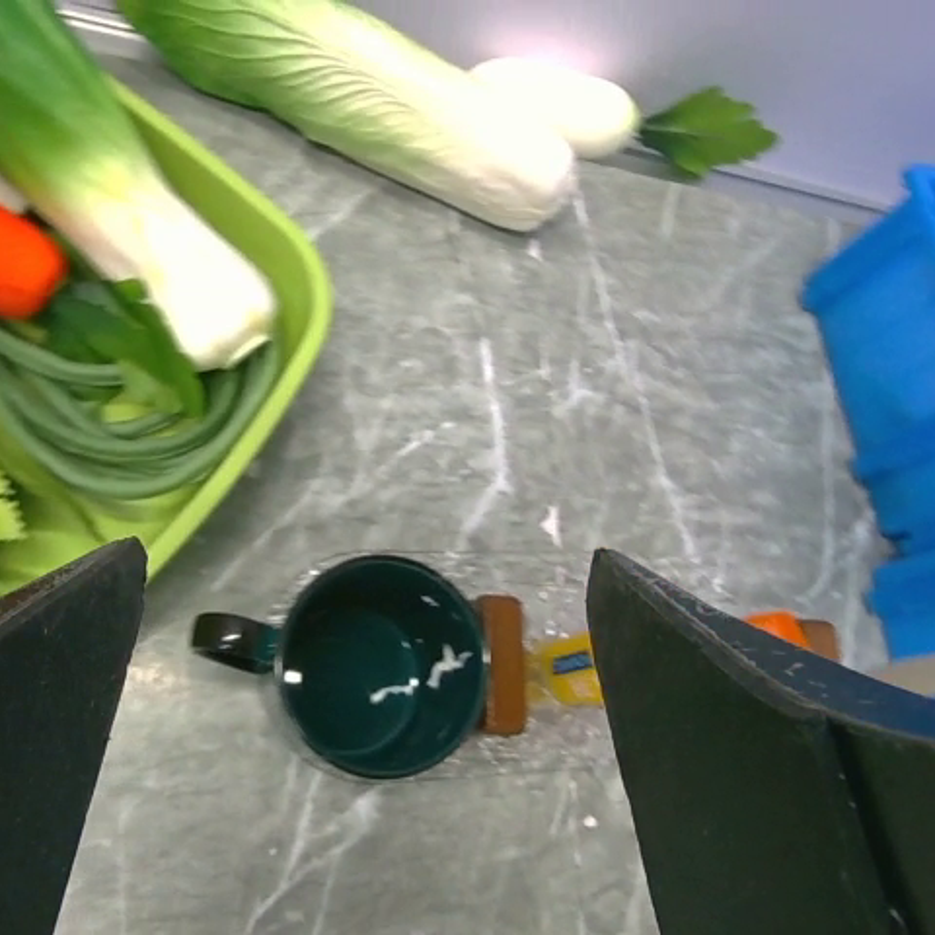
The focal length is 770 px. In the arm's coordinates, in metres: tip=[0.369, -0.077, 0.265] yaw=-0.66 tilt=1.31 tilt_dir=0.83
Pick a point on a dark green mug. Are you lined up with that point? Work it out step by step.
Dark green mug: pixel (376, 665)
Going straight down, the gripper lands at: (236, 706)
Offset right in the picture ≈ 0.066 m
Offset up in the picture ≈ 0.021 m
Picture right, in the arm's axes = (cos(yaw), sin(yaw)) = (cos(-0.66), sin(-0.66)) = (0.790, -0.613)
Picture up, in the arm's axes = (-sin(yaw), cos(yaw)) = (0.613, 0.790)
Move = offset right · picture right + offset up · picture up = 0.066 · (0.790, -0.613) + 0.021 · (0.613, 0.790) = (0.065, -0.024) m
Target = tip + move = (0.369, -0.077) + (0.065, -0.024) = (0.434, -0.101) m
Distance to move = √(0.065² + (-0.024)²) = 0.069 m
Lined up (within 0.02 m)? 0.069 ≥ 0.02, so no
